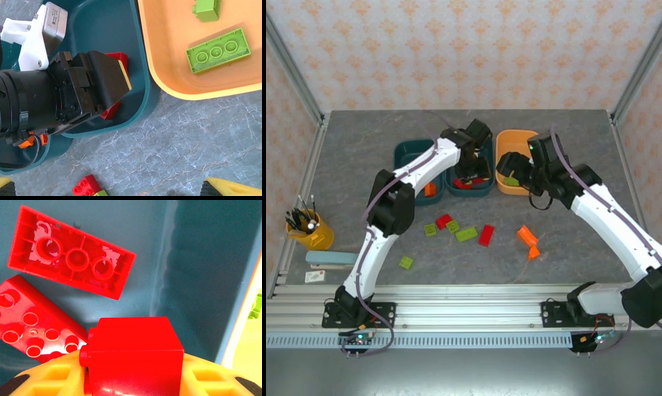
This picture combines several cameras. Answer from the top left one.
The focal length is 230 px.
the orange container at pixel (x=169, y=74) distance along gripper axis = 7.6 inches
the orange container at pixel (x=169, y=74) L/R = right
